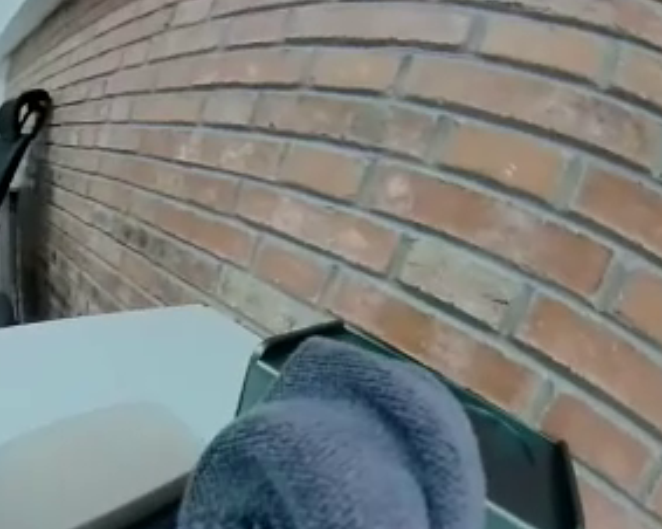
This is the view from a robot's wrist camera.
Let me check the distance from the spot at pixel column 249, row 83 to the spot at pixel column 604, row 422. Use centimeters. A rough figure will do. Don't use digits. Fifty-six centimetres
Let me check the distance from the spot at pixel column 10, row 242 to the spot at pixel column 108, row 265. Use centimeters. A rough figure will do. Don't use digits. One hundred thirteen centimetres
Let me check the distance from the spot at pixel column 69, row 143 to the spot at pixel column 207, row 335. Use centimeters. A rough figure will do. Don't use digits. Eighty-six centimetres
